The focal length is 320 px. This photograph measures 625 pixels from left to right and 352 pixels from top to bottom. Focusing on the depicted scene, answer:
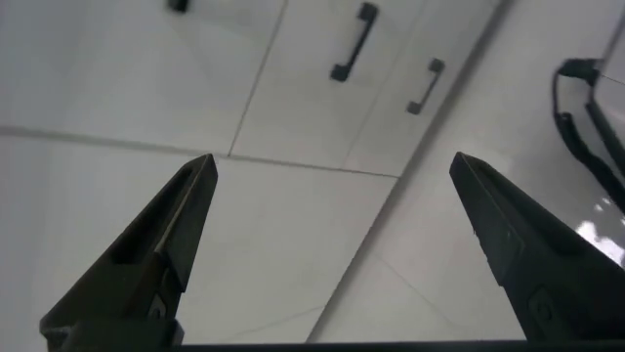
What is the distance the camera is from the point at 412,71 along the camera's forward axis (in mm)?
537

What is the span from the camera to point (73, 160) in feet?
0.95

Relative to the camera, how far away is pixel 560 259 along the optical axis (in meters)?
0.07

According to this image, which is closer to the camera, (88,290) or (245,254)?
(88,290)

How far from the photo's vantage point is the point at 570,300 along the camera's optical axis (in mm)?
69

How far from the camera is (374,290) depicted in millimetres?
840

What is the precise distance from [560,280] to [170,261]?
0.314 ft

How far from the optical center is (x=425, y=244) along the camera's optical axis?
75.5 centimetres

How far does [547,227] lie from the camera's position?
8.5 centimetres

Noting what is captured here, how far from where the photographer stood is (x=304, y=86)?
0.41 meters

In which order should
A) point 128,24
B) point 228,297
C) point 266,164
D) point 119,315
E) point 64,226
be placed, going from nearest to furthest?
1. point 119,315
2. point 128,24
3. point 64,226
4. point 266,164
5. point 228,297

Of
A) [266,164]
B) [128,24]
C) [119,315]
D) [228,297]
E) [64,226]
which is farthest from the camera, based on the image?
[228,297]

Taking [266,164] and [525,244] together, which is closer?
[525,244]

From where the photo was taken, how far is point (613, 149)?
394 millimetres

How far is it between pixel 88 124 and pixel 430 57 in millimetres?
508

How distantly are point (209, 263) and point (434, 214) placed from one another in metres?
0.52

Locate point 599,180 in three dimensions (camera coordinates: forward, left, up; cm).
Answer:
(47.7, -43.7, 0.0)

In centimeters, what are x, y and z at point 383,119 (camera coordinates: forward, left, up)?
(55.4, -12.5, 10.5)

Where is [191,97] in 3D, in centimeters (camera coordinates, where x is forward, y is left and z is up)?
(32.7, 12.3, 8.6)

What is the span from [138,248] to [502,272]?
0.10m

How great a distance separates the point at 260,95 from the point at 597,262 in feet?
1.15

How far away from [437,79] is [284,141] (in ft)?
1.13

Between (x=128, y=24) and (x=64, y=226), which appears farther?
(x=64, y=226)
